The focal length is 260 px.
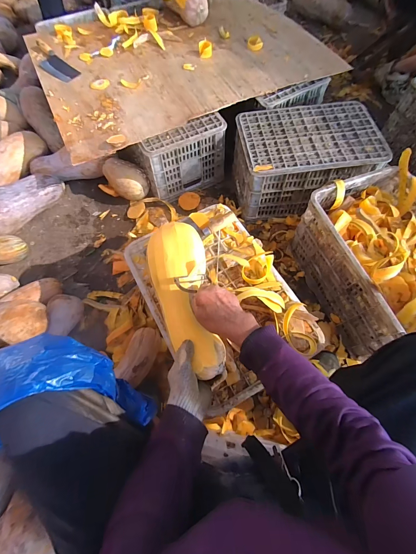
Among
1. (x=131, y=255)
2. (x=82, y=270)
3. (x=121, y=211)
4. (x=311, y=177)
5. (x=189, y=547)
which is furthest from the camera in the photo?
(x=121, y=211)

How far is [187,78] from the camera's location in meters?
1.064

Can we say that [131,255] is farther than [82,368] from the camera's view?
Yes

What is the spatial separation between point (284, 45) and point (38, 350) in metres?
1.481

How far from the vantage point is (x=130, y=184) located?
1.080 metres

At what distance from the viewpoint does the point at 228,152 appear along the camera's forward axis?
44.37 inches

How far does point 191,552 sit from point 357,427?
8.81 inches

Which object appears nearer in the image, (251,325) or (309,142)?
(251,325)

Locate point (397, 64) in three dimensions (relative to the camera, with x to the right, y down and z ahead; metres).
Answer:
(0.955, -1.074, 1.329)

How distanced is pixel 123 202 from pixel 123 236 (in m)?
0.178

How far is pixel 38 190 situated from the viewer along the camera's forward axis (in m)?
1.066

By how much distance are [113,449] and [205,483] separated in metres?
0.154

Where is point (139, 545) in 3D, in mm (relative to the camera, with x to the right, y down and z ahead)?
(-83, 325, 319)

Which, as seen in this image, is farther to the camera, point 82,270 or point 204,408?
point 82,270

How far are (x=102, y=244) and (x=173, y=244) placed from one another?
0.614m

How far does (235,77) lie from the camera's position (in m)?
1.077

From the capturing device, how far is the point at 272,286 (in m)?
0.697

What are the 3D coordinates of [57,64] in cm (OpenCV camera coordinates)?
(-62.3, -88.2, 109.4)

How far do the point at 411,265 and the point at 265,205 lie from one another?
520 millimetres

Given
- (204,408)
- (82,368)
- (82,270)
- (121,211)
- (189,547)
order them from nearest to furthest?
(189,547), (82,368), (204,408), (82,270), (121,211)

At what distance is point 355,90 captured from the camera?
4.685 ft

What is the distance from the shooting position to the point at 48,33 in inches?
46.44

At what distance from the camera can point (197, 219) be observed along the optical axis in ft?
2.564
